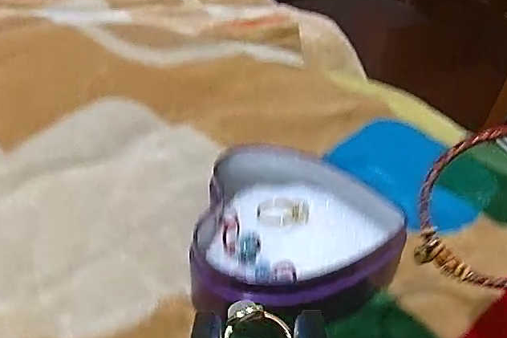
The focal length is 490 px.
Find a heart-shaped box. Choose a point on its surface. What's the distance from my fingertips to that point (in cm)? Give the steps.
Where the fingertips would meet: at (260, 332), depth ≈ 13.1 cm
Heart-shaped box: at (301, 285), depth ≈ 19.2 cm
Forward = object depth − fingertip depth = 19.2 − 13.1 = 6.1 cm
Right of the fingertips ≈ 1.6 cm
Down from the fingertips ≈ -0.3 cm
Total distance = √(forward² + right² + down²) = √(6.1² + 1.6² + (-0.3)²) = 6.3 cm
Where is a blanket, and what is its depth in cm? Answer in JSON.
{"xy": [2, 201], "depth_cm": 24.4}
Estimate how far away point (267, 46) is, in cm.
49.3
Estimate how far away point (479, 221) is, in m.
0.275
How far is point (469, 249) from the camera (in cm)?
25.5
